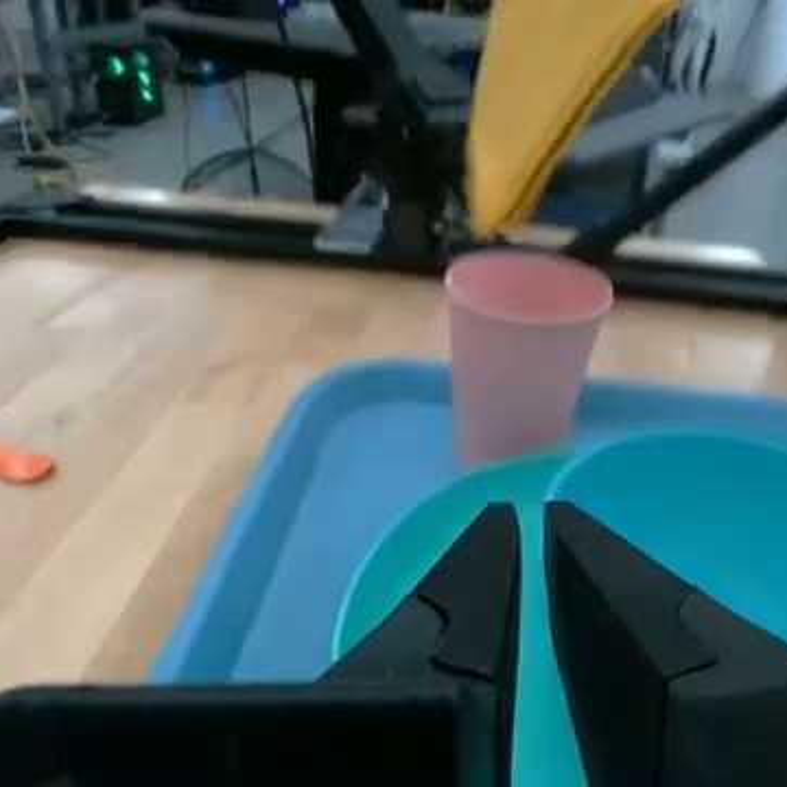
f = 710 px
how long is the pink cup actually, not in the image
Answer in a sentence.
Measured end to end, the pink cup is approximately 4 inches.

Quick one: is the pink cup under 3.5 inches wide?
Yes.

